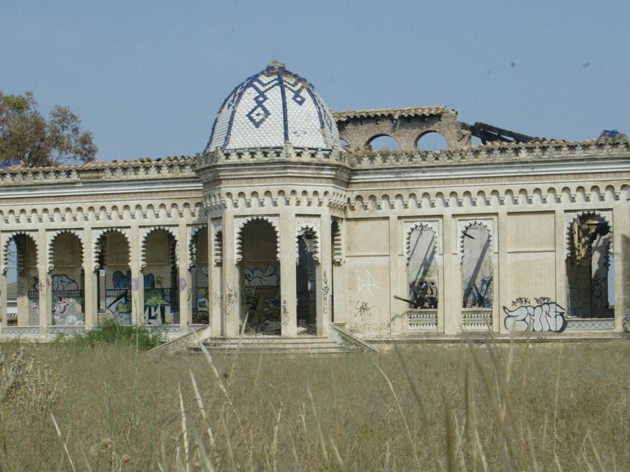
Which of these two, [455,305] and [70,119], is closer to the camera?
[455,305]

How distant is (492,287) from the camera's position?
30066mm

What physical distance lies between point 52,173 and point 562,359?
1860cm

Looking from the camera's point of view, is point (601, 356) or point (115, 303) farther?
point (115, 303)

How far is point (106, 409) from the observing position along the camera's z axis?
322 inches

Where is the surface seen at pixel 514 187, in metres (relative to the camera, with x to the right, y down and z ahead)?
(5.44, -1.32, 27.19)

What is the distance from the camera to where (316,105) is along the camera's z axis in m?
27.6

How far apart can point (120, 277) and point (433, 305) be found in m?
9.87

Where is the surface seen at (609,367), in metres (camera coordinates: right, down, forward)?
(4.45, 1.99, 15.10)

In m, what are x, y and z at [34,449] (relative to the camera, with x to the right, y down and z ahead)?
(-1.88, 1.43, 6.57)

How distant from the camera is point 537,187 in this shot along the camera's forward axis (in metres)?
27.0

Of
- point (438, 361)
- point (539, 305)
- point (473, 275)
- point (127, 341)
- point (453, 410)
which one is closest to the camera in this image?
point (453, 410)

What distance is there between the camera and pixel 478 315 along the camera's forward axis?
27.3m

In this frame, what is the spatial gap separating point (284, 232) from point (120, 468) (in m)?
21.2

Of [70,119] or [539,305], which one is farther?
[70,119]

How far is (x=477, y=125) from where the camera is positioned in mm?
37119

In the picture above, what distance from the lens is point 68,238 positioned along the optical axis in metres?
31.9

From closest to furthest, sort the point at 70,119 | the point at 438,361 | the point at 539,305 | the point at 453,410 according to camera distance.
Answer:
the point at 453,410, the point at 438,361, the point at 539,305, the point at 70,119

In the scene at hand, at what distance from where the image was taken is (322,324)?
26.0m

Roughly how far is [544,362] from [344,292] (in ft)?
35.9

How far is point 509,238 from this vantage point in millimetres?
27220

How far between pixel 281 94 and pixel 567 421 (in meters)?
18.6

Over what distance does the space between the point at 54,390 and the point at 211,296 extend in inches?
644
